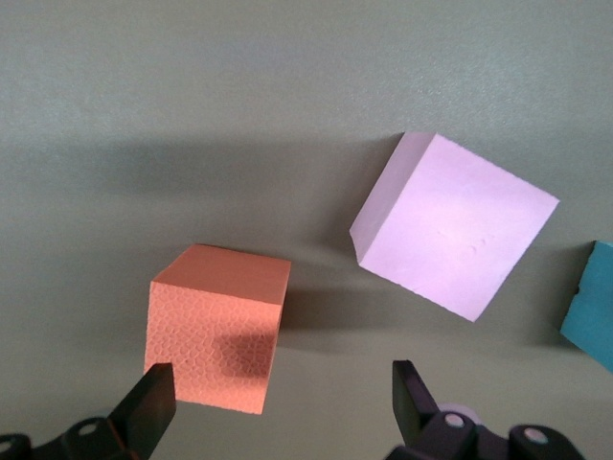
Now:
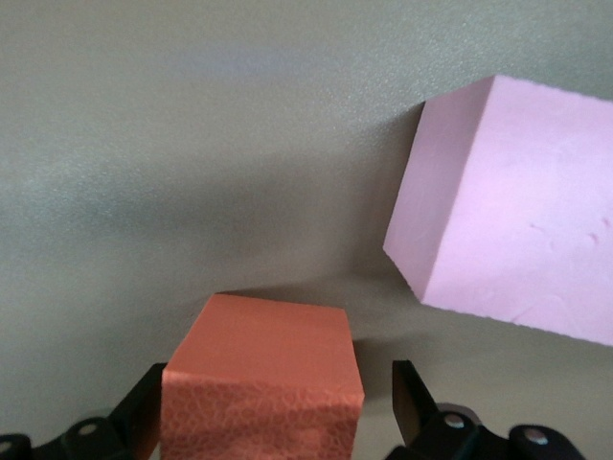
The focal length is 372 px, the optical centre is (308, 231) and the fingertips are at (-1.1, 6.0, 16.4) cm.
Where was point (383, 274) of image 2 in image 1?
[346, 249]
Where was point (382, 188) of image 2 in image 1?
[360, 187]
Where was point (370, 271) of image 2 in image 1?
[337, 245]
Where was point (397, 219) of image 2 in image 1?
[364, 211]
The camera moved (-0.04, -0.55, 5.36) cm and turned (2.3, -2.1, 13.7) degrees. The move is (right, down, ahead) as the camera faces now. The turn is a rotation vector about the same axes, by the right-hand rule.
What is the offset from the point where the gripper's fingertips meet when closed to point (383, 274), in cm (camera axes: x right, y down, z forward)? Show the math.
Same point in image 1: (346, 249)
Lens distortion: small
Without the rotation = (346, 249) rotated by (-2.3, 2.1, -13.7) degrees = (365, 253)
Parallax in y = 253 - 274 = -21 px
Pixels from centre = 253 - 231 = 22 px
Depth = (focal length * move down - pixels from centre * move ahead) / parallax = (372 * (-0.55) - 22 * 5.36) / (-21) = (-204.6 - 117.92) / (-21) = -322.52 / (-21) = 15.4 cm
Right of the camera = (x - centre x) * depth / focal length = (383 - 308) * 15.4 / 372 = 3.1 cm
Down from the camera = (y - centre y) * depth / focal length = (274 - 231) * 15.4 / 372 = 1.8 cm
Offset = (right, down, depth) - fingertips = (3.1, 1.8, 15.4) - (-1.1, 6.0, 16.4) = (4.2, -4.2, -1.0) cm
Would closing now pinch that exact spot? no
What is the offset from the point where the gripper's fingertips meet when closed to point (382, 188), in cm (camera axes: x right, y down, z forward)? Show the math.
Same point in image 1: (360, 187)
Lens distortion: small
Without the rotation = (360, 187) rotated by (-2.3, 2.1, -13.7) degrees = (363, 189)
Parallax in x = 363 - 382 = -19 px
Pixels from centre = 363 - 308 = 55 px
Depth = (focal length * move right - pixels from centre * move ahead) / parallax = (372 * (-0.04) - 55 * 5.36) / (-19) = (-14.88 - 294.8) / (-19) = -309.68 / (-19) = 16.3 cm
Right of the camera = (x - centre x) * depth / focal length = (382 - 308) * 16.3 / 372 = 3.2 cm
Down from the camera = (y - centre y) * depth / focal length = (188 - 231) * 16.3 / 372 = -1.9 cm
Offset = (right, down, depth) - fingertips = (3.2, -1.9, 16.3) - (-1.1, 6.0, 16.4) = (4.3, -7.9, -0.1) cm
Would closing now pinch that exact spot? no
